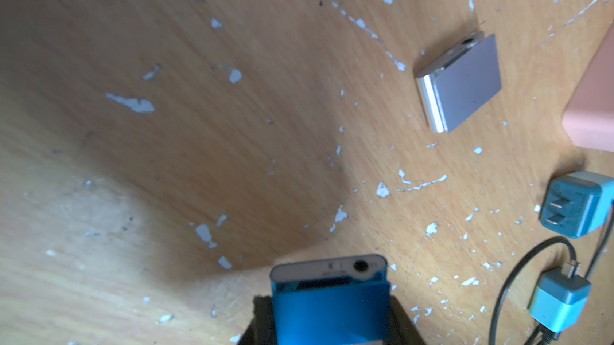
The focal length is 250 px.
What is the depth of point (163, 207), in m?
0.088
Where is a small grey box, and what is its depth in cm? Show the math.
Position in the image: (459, 81)
Edge pixels: (424, 109), (497, 55)
Span in the image = √((497 − 424)² + (109 − 55)²) = 91 px
Physical span ≈ 4.2 cm
Distance from the camera = focal length × physical span ÷ span in the image = 250 × 4.2 ÷ 91 = 11.5 cm
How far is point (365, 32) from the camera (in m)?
0.099
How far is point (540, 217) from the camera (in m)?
0.205
